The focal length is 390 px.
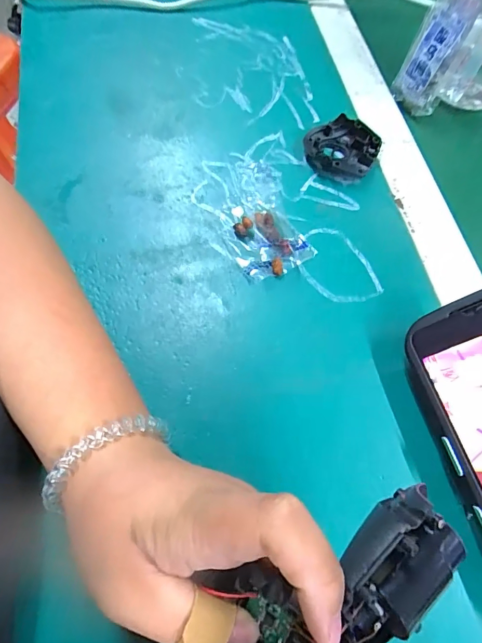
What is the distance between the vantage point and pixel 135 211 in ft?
1.019

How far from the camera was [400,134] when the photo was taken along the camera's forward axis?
351 mm

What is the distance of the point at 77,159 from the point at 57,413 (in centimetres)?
24.5

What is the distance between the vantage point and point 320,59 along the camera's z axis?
14.65 inches

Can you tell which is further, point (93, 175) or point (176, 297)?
point (93, 175)

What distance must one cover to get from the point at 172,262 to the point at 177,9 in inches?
12.14

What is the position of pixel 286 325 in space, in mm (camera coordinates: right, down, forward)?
(32, 3, 270)

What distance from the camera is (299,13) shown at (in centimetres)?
41.1

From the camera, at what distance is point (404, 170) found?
33.1 cm

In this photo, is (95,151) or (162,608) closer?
(162,608)

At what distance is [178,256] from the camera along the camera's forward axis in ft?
0.957

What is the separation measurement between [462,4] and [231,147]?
0.211 m

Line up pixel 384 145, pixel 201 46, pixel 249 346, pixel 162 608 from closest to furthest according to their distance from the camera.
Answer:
1. pixel 162 608
2. pixel 249 346
3. pixel 384 145
4. pixel 201 46

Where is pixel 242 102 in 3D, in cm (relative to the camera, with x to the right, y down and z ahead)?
(0.1, -20.2, 35.7)

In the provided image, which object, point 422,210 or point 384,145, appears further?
point 384,145

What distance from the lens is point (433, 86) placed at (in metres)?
0.341

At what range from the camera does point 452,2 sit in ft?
1.029

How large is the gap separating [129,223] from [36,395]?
16.4 cm

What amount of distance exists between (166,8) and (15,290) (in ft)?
1.221

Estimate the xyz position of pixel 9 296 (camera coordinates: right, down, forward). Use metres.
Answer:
(-0.127, -0.013, 0.212)

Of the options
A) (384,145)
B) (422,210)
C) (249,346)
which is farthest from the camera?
(384,145)

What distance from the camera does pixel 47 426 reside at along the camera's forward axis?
185 millimetres

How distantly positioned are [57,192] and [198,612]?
0.307 meters
